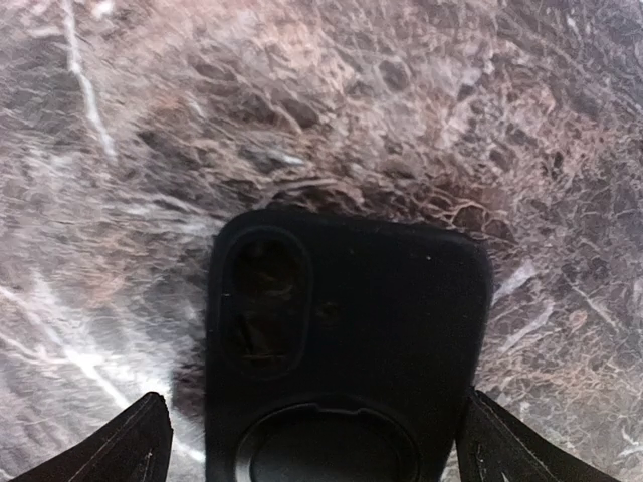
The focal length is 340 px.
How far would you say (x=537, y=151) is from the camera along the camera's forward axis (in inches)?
3.54

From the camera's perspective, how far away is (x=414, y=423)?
0.084 meters

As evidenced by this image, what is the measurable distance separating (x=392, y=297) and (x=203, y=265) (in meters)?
0.053

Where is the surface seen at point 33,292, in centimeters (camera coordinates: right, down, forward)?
(-10.5, 1.9, 10.0)

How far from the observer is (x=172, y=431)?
9.8 cm

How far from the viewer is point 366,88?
0.298ft

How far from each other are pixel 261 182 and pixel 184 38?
0.181 ft

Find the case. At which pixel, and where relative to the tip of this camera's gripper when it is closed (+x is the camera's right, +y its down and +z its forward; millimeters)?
(347, 331), offset (8, -30, -11)

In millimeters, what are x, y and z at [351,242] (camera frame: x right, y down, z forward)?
(9, 0, 81)

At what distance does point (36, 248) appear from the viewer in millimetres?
98

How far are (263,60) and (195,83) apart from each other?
0.071 feet

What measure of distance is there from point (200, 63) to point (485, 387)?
0.136 metres

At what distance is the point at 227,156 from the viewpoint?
94 mm

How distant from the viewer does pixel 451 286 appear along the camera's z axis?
8.1 centimetres

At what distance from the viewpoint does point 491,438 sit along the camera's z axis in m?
0.074
